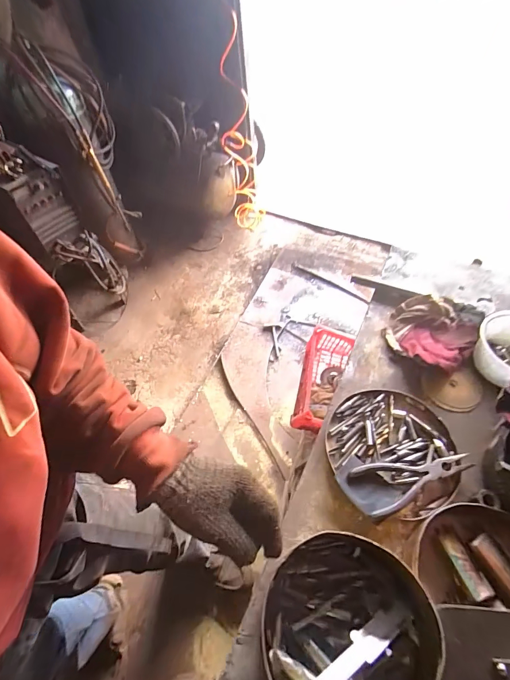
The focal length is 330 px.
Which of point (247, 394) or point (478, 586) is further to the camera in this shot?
point (247, 394)

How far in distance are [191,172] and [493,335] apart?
145.5 cm

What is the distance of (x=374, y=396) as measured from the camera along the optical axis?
1.888ft

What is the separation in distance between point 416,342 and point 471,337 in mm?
93

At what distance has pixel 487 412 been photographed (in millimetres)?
546

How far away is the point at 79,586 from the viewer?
446mm

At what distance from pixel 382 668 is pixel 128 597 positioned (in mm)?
861

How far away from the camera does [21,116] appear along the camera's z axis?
116.3 centimetres

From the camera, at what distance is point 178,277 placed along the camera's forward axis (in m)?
1.711

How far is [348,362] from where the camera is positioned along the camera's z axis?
64.8 centimetres

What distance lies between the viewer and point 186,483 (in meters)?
0.322

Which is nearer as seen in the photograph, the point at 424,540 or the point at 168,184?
the point at 424,540

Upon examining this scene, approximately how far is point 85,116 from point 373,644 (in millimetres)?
1651

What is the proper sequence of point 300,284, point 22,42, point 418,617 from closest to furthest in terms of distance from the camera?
point 418,617
point 22,42
point 300,284

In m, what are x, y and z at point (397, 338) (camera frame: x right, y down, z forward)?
(0.280, -0.003, 0.645)

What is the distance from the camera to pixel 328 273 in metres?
1.655

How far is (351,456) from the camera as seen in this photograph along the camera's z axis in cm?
52.4

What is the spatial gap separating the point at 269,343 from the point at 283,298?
0.241 m

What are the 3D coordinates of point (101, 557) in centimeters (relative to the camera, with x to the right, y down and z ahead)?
(-21.9, 31.0, 46.9)

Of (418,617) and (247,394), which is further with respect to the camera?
(247,394)

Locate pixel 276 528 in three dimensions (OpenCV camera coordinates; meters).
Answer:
(0.023, 0.200, 0.348)

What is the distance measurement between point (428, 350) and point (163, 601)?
3.732 ft

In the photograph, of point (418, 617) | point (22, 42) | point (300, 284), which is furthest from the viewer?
point (300, 284)
